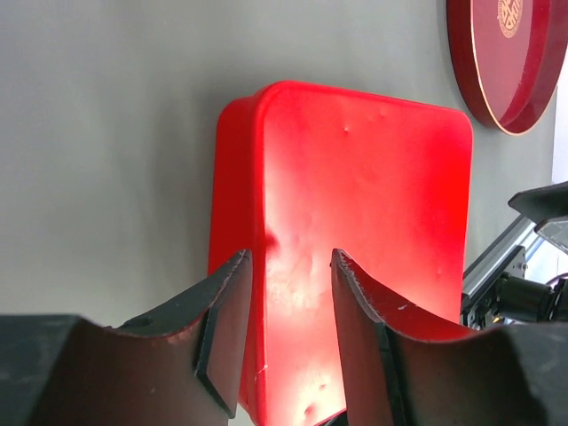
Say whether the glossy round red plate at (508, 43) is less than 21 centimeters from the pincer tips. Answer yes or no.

No

